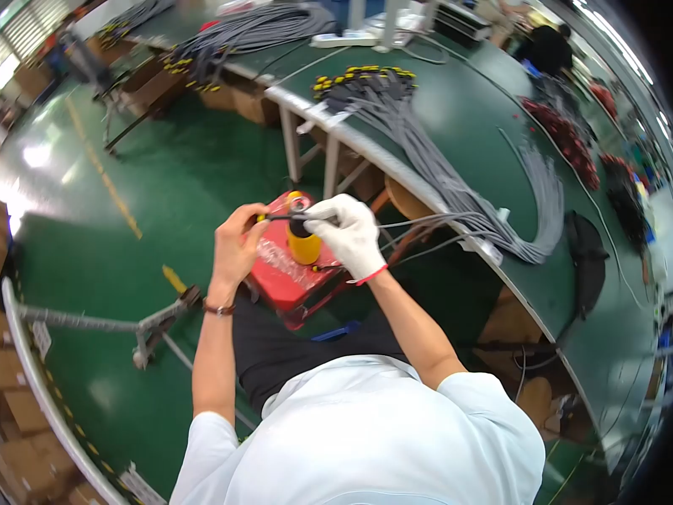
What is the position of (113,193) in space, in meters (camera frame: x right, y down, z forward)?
(-1.263, -0.359, 1.048)

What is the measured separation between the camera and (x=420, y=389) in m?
0.268

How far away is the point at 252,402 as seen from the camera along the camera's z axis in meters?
0.484

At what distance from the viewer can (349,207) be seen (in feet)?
1.247

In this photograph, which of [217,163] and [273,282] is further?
[217,163]

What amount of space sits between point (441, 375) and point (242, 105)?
143.2cm

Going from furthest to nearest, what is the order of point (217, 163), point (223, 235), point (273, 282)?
point (217, 163) → point (273, 282) → point (223, 235)

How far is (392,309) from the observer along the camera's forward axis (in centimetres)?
38.7

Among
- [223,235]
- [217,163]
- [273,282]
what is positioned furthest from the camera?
[217,163]

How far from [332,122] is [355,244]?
27.8 cm

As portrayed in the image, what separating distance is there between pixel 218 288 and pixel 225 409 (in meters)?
0.186

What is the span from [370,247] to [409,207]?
432mm

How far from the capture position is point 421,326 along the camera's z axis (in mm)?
369

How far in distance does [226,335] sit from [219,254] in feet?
0.394

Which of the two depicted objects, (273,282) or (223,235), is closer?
(223,235)

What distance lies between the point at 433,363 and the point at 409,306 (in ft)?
0.334

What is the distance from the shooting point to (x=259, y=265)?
26.27 inches

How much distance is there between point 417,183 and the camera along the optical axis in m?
0.459

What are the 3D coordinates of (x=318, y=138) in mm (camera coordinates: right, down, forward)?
(-71, -525, 1116)

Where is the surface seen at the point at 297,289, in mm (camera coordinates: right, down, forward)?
(-99, 96, 662)

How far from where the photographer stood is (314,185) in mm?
1357

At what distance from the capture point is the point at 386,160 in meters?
0.468
